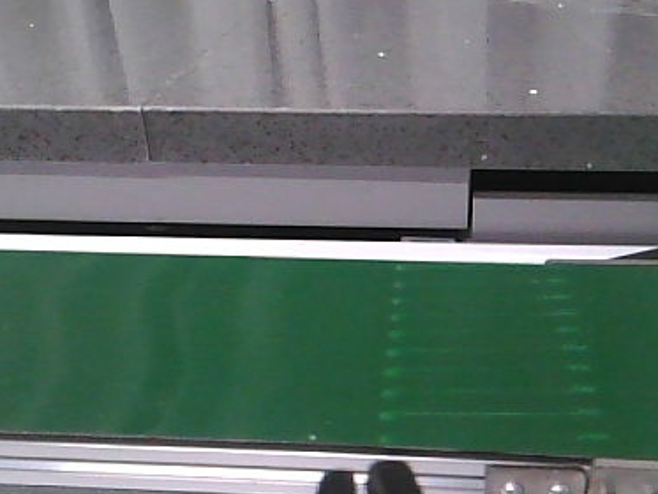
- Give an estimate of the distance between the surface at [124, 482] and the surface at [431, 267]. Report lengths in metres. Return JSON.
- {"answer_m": 0.179}
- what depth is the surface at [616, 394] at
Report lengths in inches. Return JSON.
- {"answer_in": 12.6}
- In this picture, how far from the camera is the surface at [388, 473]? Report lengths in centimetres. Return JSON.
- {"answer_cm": 10.9}
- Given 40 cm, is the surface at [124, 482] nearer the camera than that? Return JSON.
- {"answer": true}
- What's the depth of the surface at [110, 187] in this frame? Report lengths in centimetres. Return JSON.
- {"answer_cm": 63.0}
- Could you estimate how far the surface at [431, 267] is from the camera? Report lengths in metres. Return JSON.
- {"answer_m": 0.417}
